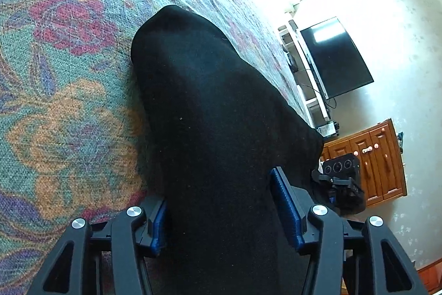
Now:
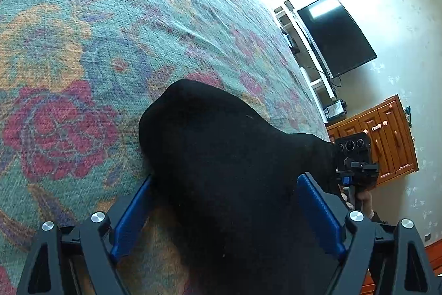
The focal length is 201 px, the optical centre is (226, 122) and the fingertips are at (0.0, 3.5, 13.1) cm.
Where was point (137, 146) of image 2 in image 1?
[126, 57]
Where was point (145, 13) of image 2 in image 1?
out of view
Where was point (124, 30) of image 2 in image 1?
out of view
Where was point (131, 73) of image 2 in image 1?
[135, 11]
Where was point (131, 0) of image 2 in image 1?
out of view
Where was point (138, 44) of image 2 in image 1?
out of view
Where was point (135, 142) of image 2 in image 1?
[125, 54]
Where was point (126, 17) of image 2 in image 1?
out of view
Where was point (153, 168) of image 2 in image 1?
[136, 77]
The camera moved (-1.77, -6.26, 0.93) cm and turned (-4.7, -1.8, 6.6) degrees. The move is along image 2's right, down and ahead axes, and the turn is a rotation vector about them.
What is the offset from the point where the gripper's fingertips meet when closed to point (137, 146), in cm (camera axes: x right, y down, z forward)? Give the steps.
Match in image 1: (126, 57)
Lens distortion: too large to triangulate
Depth by eye ≈ 11.2 cm
Right of the camera ≈ -5.4 cm
Down from the camera ≈ 1.5 cm
Offset = (right, down, depth) - fingertips = (-5.4, 1.5, 11.2) - (0.0, 3.5, 13.1) = (-5.4, -2.0, -1.9) cm
Is that point where the fingertips would close? no
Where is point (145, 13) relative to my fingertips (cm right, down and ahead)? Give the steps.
Match in image 1: out of view, so can't triangulate
Depth by eye ≈ 16.1 cm
Right of the camera ≈ -7.8 cm
Down from the camera ≈ -10.4 cm
Offset = (right, down, depth) - fingertips = (-7.8, -10.4, 16.1) - (0.0, 3.5, 13.1) = (-7.8, -13.9, 3.0) cm
Is that point where the fingertips would close? no
